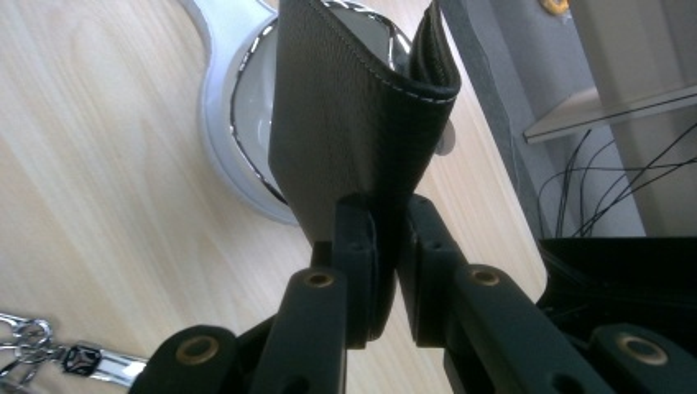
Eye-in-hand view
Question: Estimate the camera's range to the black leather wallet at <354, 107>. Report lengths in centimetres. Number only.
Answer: 8.7

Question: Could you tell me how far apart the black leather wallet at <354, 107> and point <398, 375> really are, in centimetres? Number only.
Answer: 30.6

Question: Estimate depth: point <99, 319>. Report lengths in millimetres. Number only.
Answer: 214

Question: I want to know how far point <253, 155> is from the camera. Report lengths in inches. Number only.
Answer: 9.8

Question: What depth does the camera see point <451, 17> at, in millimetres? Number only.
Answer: 1481

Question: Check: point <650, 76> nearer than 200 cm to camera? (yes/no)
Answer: Yes.

